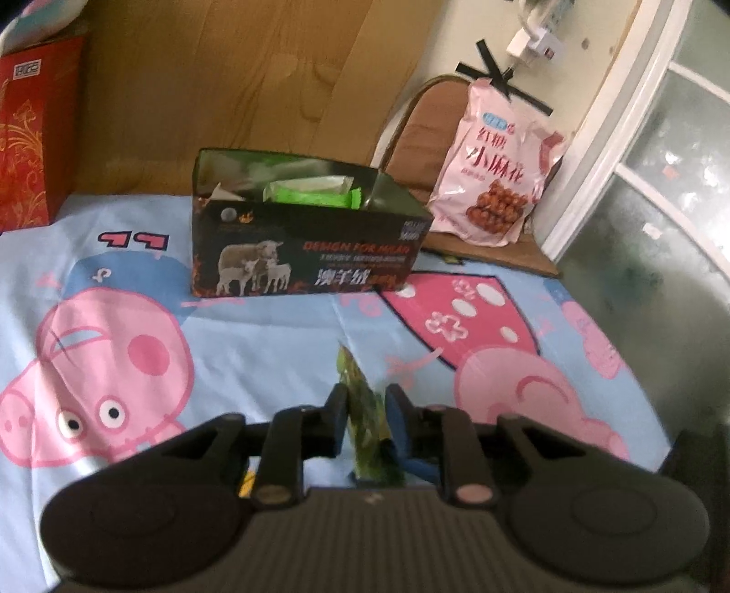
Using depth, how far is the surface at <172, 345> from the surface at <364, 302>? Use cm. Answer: 17.0 centimeters
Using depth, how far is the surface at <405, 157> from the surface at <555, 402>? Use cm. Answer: 38.6 centimeters
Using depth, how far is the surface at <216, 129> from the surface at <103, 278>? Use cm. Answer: 24.0 centimeters
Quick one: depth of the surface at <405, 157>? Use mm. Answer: 465 millimeters
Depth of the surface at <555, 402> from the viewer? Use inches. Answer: 11.9 inches
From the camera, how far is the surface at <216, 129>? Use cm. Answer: 34.4 centimeters
